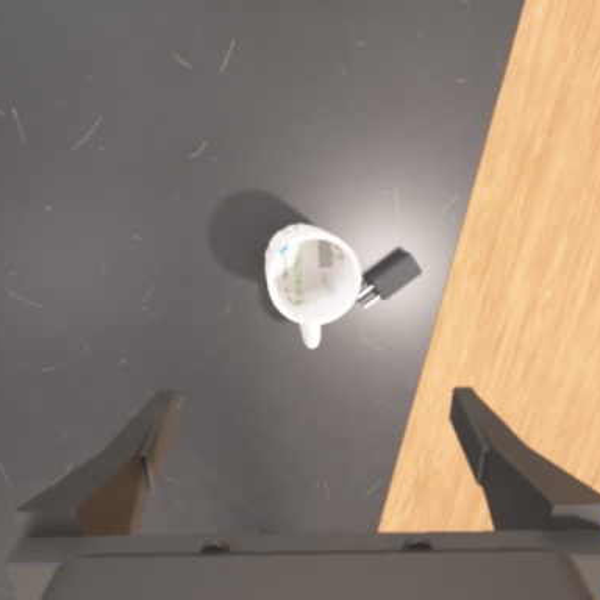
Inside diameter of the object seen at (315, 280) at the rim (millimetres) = 66 millimetres
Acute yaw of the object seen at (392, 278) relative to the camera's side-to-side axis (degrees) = 36 degrees
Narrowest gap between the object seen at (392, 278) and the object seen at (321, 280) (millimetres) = 30 millimetres
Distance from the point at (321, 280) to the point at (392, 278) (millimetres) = 68 millimetres
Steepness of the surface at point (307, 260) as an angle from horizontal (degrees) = 0 degrees
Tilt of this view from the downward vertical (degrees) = 19 degrees
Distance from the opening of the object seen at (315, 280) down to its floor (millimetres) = 73 millimetres
